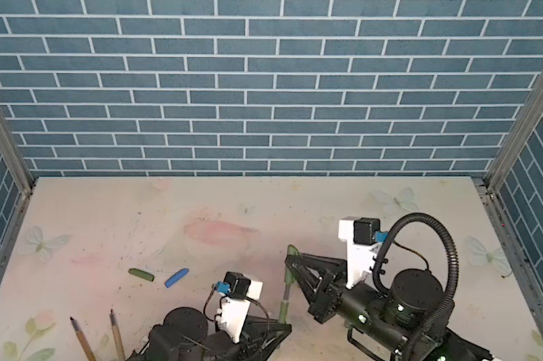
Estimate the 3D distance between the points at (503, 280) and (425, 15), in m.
0.578
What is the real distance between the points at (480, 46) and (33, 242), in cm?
104.6
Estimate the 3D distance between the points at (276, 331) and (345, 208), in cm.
53.8
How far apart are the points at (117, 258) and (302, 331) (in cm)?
43.4
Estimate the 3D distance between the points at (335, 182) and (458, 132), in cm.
31.0
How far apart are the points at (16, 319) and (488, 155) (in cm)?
115.1
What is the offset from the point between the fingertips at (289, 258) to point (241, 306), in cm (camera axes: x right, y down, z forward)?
-6.9, 6.4, -4.2
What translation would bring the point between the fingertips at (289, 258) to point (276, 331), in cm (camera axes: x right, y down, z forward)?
-1.8, 10.9, 0.8
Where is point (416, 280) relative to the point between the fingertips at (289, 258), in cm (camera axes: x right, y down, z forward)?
13.5, 1.6, -14.5
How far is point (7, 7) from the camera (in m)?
0.925
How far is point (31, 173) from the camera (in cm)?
125.4
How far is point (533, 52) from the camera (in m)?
1.006
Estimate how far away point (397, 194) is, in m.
1.222
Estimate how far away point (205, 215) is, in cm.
116.5
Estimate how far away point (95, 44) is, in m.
0.986
